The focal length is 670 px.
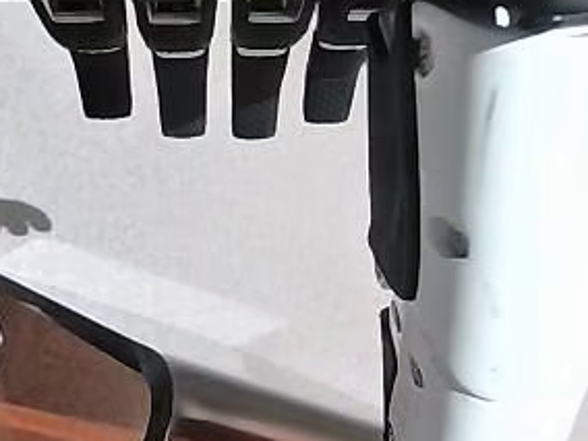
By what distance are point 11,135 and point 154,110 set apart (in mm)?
148

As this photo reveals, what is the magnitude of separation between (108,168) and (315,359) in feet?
1.035

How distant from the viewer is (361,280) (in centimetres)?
81.8

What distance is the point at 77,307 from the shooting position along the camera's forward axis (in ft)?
1.922

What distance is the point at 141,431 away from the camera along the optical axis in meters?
0.238

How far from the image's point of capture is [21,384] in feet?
1.788

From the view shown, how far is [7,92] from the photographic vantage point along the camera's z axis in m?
0.559

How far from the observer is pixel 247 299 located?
708 mm

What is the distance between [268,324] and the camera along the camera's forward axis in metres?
0.721

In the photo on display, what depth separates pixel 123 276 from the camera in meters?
0.618

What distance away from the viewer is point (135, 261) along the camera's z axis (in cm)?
62.8

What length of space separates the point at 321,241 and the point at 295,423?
51.9cm

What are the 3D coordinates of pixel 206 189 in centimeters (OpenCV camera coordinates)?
(-9.3, -3.3, 68.9)

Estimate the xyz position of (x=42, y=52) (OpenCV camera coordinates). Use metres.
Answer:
(-0.231, -0.154, 0.583)

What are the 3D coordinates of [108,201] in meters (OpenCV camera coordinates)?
(-0.176, -0.018, 0.615)
